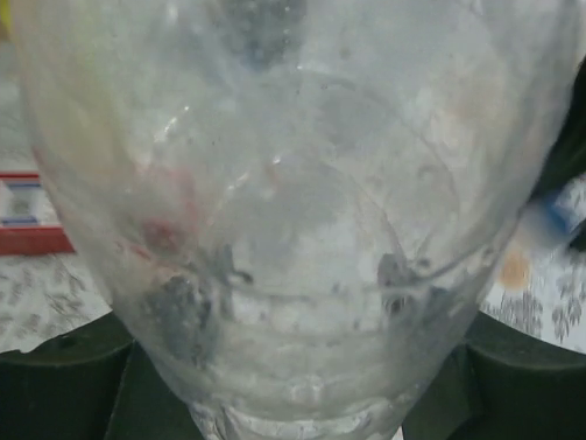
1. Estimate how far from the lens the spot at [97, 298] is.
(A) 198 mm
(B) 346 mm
(B) 346 mm
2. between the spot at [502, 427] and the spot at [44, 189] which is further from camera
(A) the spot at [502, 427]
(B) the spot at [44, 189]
(B) the spot at [44, 189]
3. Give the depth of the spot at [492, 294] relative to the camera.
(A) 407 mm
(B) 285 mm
(A) 407 mm
